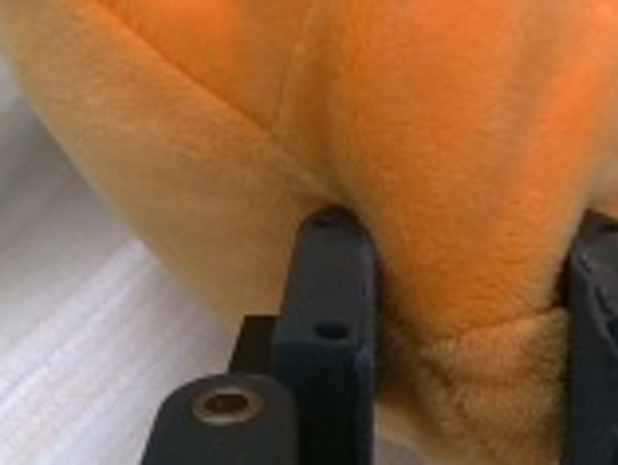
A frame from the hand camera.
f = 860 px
[request] Pick the nearer of point x=80, y=5 and point x=348, y=415.
A. point x=348, y=415
B. point x=80, y=5
[reply] A
[request] When you look at this picture and think about how far things are from the camera, which would you say is nearer, point x=344, y=218 or point x=100, y=459?
A. point x=100, y=459
B. point x=344, y=218
[reply] B
[request] Report the depth value at point x=368, y=258.
A. 9.1 centimeters
B. 5.2 centimeters
[reply] A
[request] dist point x=368, y=258 to point x=80, y=5?
A. 4.5 centimeters
B. 8.4 centimeters
[reply] A
[request] Of point x=37, y=254 and point x=320, y=163, which is a longer way from the camera?
A. point x=320, y=163
B. point x=37, y=254
[reply] B
[request] What's the 3D distance point x=320, y=163 to point x=37, y=254?
A. 16.5 centimeters
B. 9.9 centimeters
[reply] B
